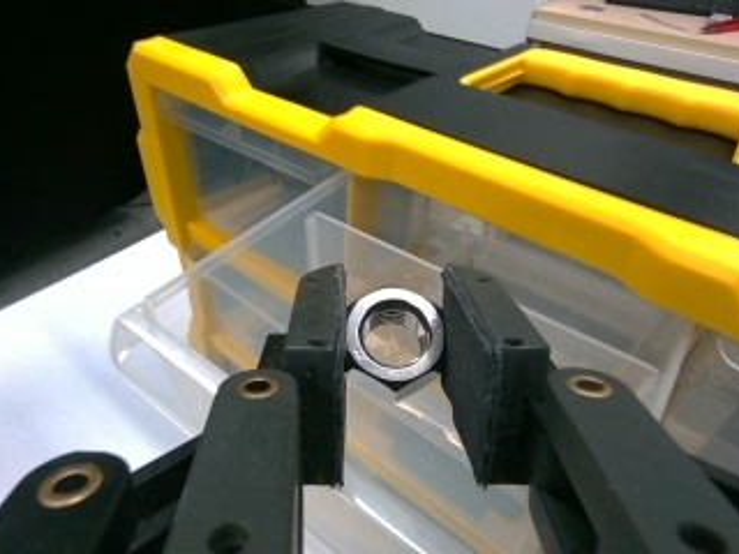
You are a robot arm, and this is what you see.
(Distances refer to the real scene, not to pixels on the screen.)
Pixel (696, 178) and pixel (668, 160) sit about 0.5 inches from each other.
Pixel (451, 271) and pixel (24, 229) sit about 62.3 inches from each other.
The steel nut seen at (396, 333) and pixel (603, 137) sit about 4.7 inches from each other.
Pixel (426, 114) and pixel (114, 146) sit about 60.9 inches from each other.
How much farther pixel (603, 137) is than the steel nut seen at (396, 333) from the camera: 3.0 inches.
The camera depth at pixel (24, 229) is 52.9 inches.
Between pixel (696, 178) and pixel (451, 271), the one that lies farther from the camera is pixel (696, 178).
